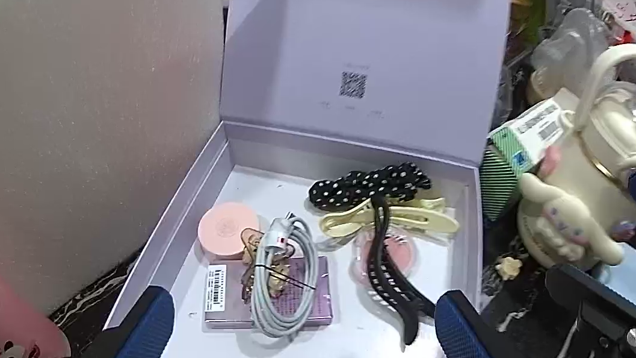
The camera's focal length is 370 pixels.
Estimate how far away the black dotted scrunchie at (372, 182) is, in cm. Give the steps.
Real span ~ 10.0 cm
Edges: (309, 198), (429, 178)
Span in the image = sqrt((429 - 309)**2 + (198 - 178)**2) = 122 px
Distance from the camera = focal length * real span / span in the image = 370 * 10.0 / 122 = 30.3 cm
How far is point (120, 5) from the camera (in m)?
0.183
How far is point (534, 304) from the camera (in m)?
0.254
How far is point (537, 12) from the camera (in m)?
0.374
